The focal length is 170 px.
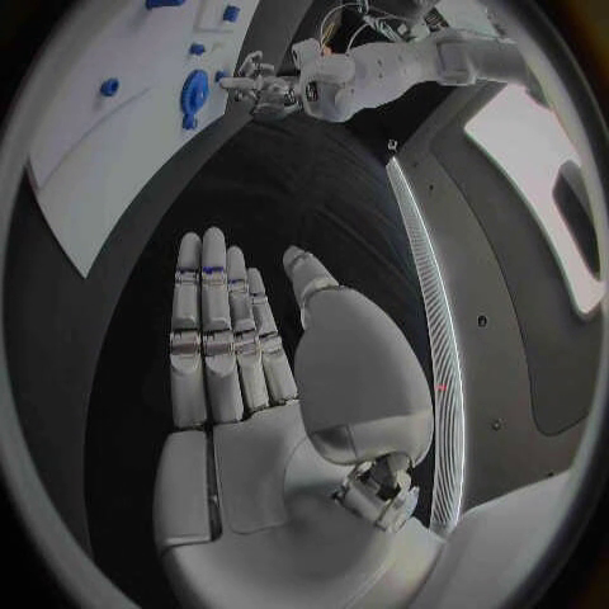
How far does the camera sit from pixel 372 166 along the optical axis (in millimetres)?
1863

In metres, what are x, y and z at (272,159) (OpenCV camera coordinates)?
(-0.172, -0.746, 0.940)

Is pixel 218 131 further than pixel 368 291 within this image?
No

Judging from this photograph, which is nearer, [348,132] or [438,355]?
[438,355]

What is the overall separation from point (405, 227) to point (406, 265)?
597 mm

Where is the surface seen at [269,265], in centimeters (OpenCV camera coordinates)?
(-12.4, -13.2, 71.2)

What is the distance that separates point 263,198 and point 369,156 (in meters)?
2.124

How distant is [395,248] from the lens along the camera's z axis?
136.1cm

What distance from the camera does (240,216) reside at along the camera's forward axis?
27.95 inches

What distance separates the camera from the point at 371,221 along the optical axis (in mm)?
1283

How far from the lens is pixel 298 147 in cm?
113.3

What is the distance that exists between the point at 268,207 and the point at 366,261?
0.669 m

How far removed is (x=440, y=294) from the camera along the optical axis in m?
1.226

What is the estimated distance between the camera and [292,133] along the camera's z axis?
117.4 centimetres

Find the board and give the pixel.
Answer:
(116, 141)

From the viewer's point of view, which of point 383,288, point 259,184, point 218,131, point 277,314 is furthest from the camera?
point 383,288

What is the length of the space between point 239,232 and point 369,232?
3.202 feet

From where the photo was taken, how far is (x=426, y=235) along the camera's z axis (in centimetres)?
147.3
